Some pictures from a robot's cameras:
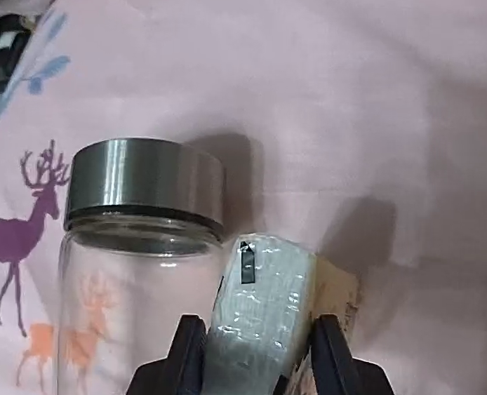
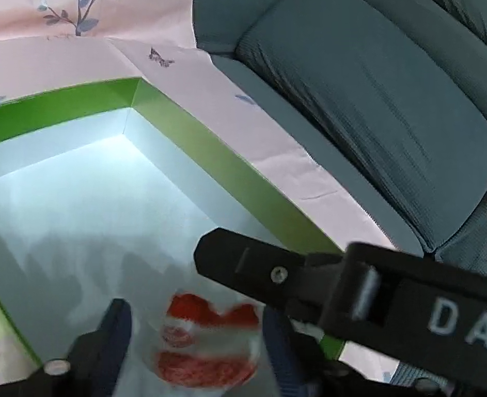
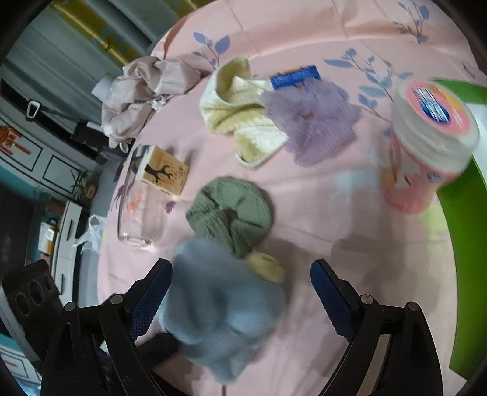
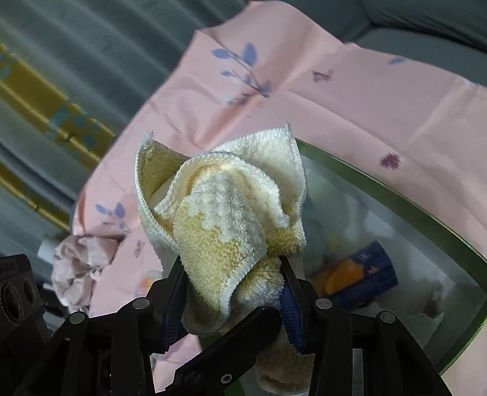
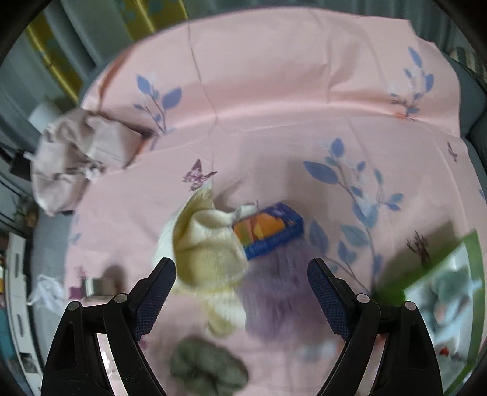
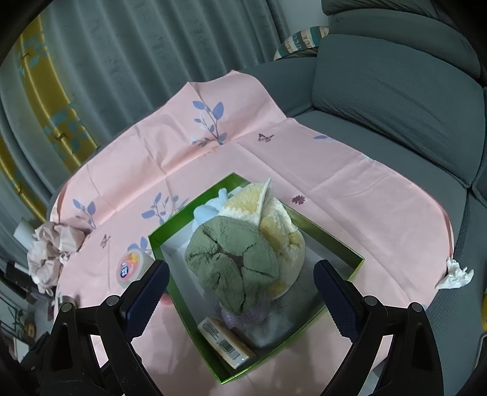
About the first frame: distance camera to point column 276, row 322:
101 millimetres.
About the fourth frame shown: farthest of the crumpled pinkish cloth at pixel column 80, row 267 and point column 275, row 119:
The crumpled pinkish cloth at pixel column 80, row 267.
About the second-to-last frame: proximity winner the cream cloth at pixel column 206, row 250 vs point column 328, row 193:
The cream cloth at pixel column 206, row 250.
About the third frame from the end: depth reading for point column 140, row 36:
707 millimetres.
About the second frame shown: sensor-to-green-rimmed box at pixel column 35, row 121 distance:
201 millimetres.
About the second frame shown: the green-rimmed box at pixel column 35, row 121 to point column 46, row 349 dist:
168 millimetres.
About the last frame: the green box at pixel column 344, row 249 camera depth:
192 millimetres.
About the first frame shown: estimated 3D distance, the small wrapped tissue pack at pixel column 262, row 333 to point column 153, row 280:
106 millimetres.
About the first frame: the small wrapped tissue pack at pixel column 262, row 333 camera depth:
101 millimetres.
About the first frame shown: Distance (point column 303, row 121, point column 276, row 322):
114 millimetres.
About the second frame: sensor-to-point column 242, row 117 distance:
502 millimetres.
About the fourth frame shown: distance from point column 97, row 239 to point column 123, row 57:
760 millimetres.
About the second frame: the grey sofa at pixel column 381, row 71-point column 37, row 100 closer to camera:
Point column 37, row 100.
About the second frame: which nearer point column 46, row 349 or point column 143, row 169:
Point column 46, row 349.
